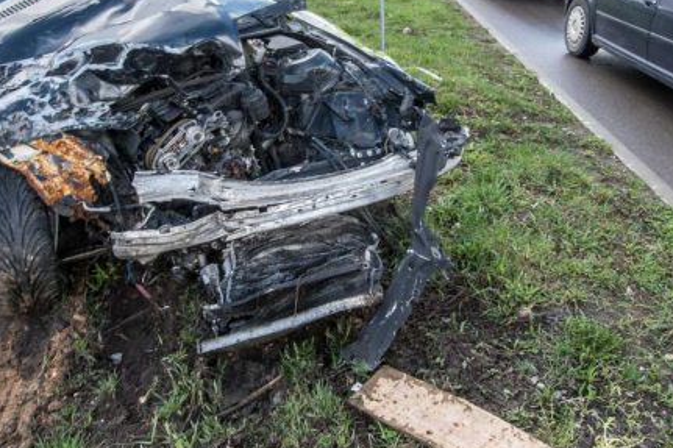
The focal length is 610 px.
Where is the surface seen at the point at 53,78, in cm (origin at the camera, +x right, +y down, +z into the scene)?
(-121, -63, 258)

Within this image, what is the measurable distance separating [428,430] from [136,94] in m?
1.86

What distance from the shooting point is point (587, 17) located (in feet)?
21.3

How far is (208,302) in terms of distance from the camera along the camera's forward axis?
8.55 ft

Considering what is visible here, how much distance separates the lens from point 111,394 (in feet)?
8.76

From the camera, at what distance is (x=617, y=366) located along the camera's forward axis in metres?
2.69

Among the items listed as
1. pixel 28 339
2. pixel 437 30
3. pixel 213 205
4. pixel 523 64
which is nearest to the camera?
pixel 213 205

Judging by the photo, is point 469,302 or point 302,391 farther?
point 469,302

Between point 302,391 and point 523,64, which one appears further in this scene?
point 523,64

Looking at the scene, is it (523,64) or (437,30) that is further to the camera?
(437,30)

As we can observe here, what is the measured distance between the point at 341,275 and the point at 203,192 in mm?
687

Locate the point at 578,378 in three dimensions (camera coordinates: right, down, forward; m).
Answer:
(1.03, 0.65, 2.65)

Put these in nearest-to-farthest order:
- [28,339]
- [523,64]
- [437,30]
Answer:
[28,339]
[523,64]
[437,30]

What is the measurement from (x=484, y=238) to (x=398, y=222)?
522 millimetres

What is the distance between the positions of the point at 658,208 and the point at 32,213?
3567 millimetres

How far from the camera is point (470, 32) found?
311 inches

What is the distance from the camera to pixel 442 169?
9.47 feet

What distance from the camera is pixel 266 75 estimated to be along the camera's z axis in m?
3.23

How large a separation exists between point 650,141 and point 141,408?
4278 mm

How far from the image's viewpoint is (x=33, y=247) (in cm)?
276

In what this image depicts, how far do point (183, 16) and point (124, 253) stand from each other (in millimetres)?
1125

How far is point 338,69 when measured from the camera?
128 inches

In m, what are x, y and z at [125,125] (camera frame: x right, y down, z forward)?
(-0.89, -0.42, 2.55)
